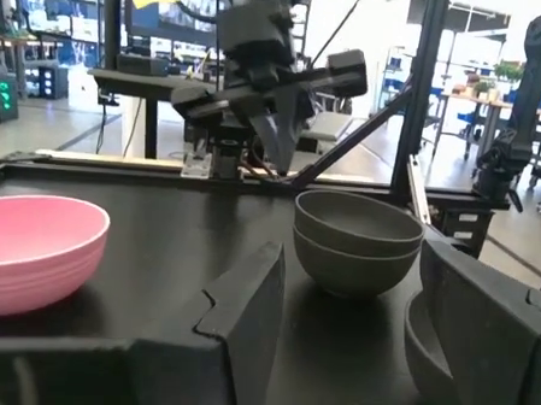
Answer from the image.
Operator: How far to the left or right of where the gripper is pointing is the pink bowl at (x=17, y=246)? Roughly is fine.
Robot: 32 cm left
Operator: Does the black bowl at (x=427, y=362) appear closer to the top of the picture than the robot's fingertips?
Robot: no
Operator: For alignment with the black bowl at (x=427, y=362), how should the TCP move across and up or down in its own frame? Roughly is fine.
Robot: 6 cm right, 14 cm down
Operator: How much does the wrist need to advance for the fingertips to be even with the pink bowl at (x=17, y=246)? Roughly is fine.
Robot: approx. 26 cm
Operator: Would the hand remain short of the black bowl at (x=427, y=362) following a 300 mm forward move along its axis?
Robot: no
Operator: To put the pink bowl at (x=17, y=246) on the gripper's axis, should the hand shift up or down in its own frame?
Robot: down
